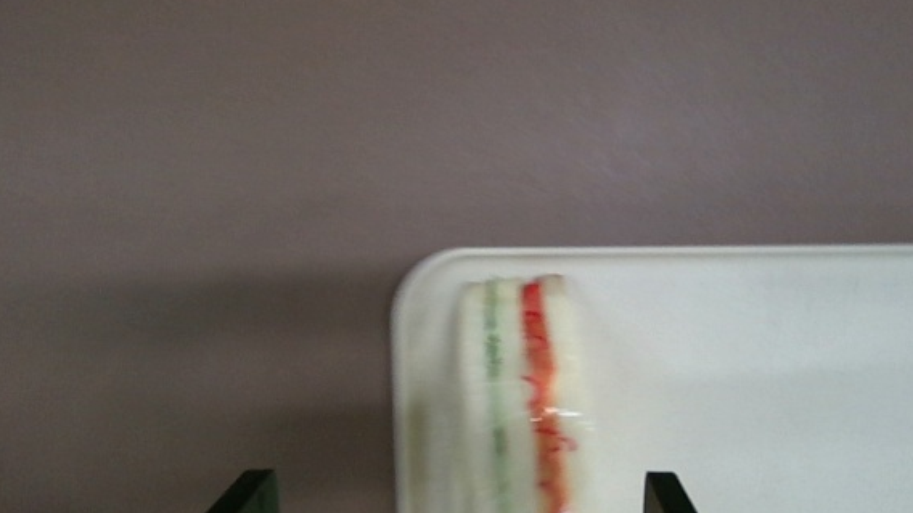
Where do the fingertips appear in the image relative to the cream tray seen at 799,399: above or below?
In the image, the fingertips are below the cream tray seen at 799,399.

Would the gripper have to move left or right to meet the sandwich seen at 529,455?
Right, judging by the image.

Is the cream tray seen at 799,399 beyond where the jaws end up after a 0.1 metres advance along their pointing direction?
Yes.

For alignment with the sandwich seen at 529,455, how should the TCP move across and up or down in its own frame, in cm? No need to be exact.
To center the sandwich seen at 529,455 on the tool axis, the gripper moves 2 centimetres to the right and 2 centimetres down.

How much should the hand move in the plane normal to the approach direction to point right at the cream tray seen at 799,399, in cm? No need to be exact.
You'd move 16 centimetres to the right and 3 centimetres down.

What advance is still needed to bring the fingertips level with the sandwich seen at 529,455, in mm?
Something like 62 millimetres.

